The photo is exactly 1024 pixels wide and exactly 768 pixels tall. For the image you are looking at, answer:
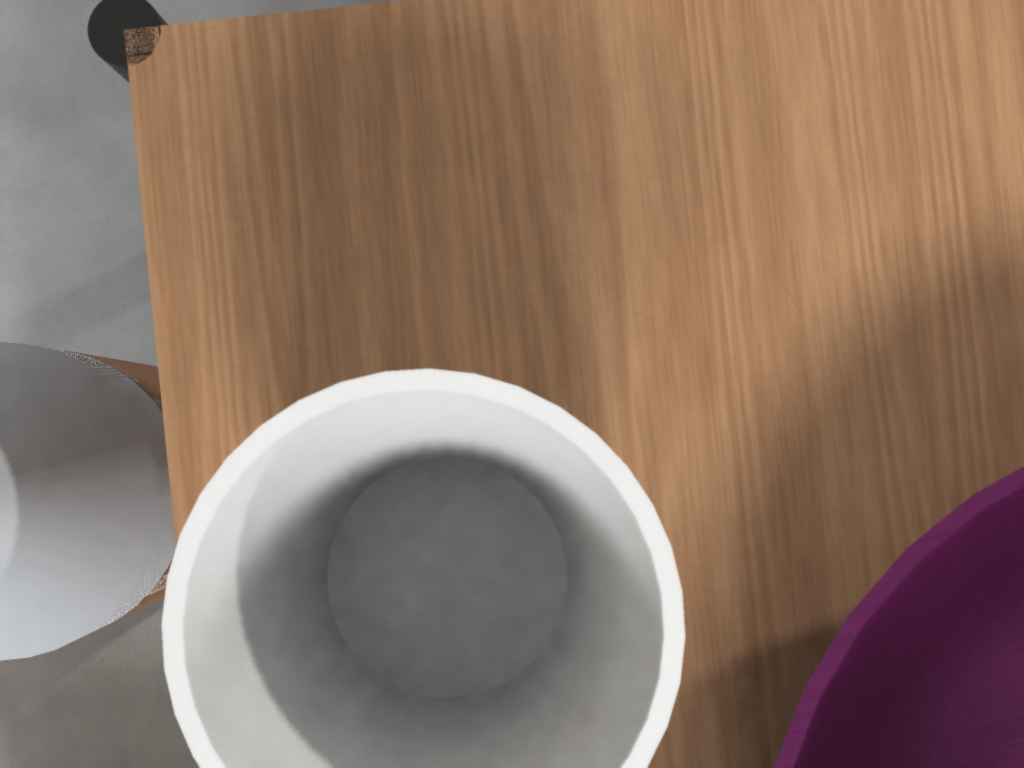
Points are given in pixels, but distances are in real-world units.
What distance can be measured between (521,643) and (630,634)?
0.067 metres

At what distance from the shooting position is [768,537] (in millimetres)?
336

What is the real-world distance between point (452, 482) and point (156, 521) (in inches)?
4.14

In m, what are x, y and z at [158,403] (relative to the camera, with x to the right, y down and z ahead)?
(-0.093, 0.005, 0.447)

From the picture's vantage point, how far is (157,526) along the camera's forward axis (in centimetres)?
40.8

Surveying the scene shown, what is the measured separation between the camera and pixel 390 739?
0.986ft

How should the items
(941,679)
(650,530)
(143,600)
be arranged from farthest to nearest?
(143,600)
(941,679)
(650,530)

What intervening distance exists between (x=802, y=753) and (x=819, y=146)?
11.9cm

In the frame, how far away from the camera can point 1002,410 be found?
33.7 centimetres

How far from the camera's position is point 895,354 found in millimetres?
337

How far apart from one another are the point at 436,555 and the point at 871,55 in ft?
0.431

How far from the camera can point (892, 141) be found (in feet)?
1.109

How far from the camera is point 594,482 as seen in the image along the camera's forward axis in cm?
26.0

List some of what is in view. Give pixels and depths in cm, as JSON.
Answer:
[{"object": "cup", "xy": [423, 589], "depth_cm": 33.2}]

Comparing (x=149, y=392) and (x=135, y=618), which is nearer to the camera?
(x=149, y=392)

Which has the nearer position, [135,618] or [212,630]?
[212,630]

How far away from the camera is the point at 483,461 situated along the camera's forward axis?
32.9cm

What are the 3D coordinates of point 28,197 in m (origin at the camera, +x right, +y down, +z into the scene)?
(-0.169, -0.065, 0.595)
